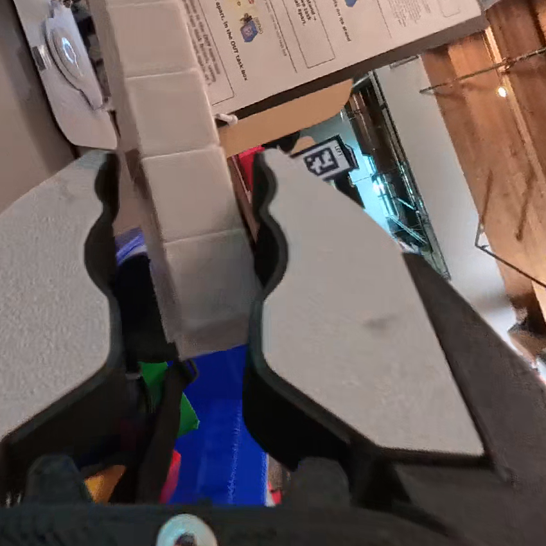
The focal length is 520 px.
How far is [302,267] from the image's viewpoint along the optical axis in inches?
3.64

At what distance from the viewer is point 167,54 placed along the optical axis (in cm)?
12.0

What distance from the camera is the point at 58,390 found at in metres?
0.068

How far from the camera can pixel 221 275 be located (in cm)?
12.1

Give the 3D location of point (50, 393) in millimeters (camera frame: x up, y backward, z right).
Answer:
(-16, -68, -30)

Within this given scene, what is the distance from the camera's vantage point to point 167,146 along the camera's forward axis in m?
0.120

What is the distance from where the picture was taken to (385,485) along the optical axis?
0.232ft

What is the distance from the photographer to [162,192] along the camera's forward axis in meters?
0.119

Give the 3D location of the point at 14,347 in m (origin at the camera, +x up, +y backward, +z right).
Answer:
(-0.011, -0.072, -0.038)

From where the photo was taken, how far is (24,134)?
0.399 meters

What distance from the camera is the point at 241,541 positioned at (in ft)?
0.183
